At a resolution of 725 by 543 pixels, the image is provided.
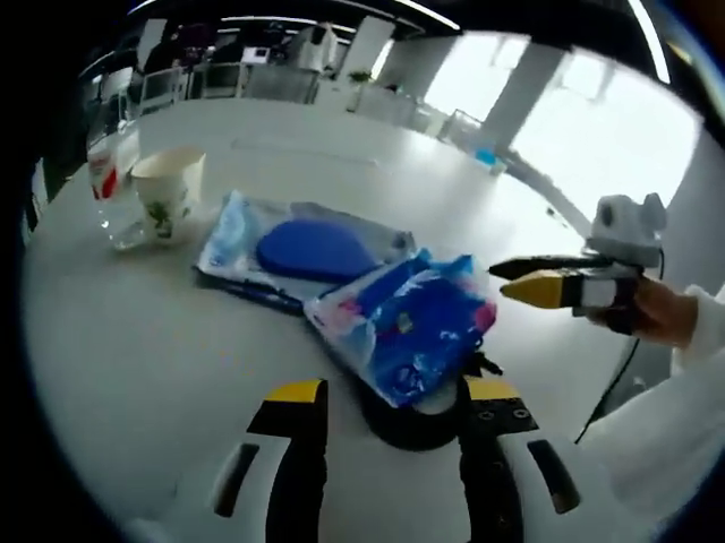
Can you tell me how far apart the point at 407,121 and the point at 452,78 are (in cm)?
280.5

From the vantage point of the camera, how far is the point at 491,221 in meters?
0.49

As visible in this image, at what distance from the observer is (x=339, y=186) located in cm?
33.9

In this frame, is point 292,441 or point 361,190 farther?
point 361,190

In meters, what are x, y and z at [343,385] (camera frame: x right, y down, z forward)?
(-0.029, 0.075, 0.155)

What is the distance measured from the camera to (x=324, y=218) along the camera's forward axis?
0.25 meters

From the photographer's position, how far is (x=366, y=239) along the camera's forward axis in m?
0.26

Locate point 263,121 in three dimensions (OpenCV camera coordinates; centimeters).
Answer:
(-31.2, -40.0, 46.2)

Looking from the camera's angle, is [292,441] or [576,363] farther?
[576,363]

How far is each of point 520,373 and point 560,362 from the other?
0.352 feet

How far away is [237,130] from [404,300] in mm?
524

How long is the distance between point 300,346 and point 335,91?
3.14 meters

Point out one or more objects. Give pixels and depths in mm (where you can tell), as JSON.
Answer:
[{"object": "flat pouch", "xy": [306, 251], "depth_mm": 210}, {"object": "counter", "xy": [136, 362]}]

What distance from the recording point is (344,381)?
157 millimetres

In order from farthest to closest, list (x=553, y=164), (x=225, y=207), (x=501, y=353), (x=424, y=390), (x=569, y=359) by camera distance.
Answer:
1. (x=553, y=164)
2. (x=569, y=359)
3. (x=501, y=353)
4. (x=225, y=207)
5. (x=424, y=390)

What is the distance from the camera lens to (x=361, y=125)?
70.2 cm

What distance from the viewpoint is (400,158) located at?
54.7 cm

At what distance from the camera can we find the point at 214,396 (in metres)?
0.11
